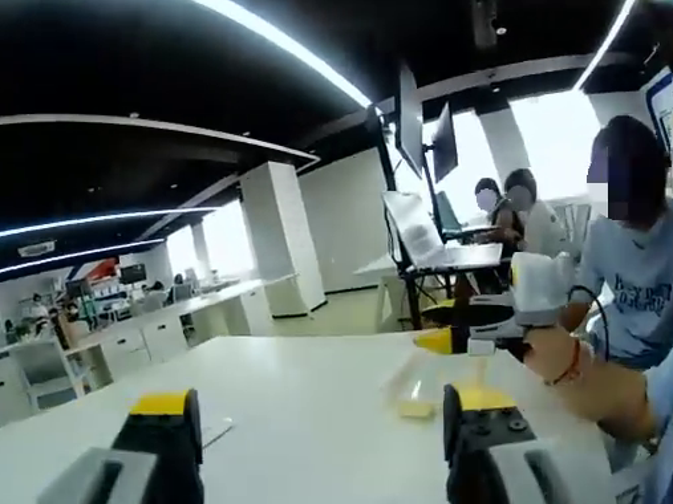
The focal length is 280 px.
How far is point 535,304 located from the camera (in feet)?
0.788

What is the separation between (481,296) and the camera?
336mm

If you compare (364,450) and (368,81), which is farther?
(368,81)

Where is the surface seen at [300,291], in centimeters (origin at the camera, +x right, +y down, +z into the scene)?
(-55.4, 60.7, 430.8)

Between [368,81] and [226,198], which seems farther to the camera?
[226,198]

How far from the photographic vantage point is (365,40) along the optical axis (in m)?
2.373

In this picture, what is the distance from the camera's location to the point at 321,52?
2.416 m

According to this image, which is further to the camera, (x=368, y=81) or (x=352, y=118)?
(x=352, y=118)

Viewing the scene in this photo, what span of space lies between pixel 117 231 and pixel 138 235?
547 mm

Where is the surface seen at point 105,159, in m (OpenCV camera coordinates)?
(-2.804, -1.174, 2.431)

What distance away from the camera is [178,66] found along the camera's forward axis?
183.0 cm

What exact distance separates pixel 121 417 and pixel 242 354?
447 millimetres

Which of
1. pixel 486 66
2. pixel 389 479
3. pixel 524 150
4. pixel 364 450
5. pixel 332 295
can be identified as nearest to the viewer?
pixel 389 479

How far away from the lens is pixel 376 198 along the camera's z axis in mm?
4771

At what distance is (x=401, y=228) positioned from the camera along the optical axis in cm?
80.3

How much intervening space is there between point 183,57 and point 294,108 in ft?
5.892

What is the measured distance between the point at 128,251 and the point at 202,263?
182.6 centimetres

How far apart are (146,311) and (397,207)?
4.117m

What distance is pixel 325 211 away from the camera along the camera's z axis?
17.082ft

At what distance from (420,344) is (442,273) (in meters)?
0.456

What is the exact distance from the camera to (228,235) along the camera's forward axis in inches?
213.93

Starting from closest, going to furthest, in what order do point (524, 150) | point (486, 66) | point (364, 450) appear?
point (364, 450) → point (486, 66) → point (524, 150)

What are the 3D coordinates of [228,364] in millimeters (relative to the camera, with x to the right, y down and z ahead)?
(-321, 338, 753)
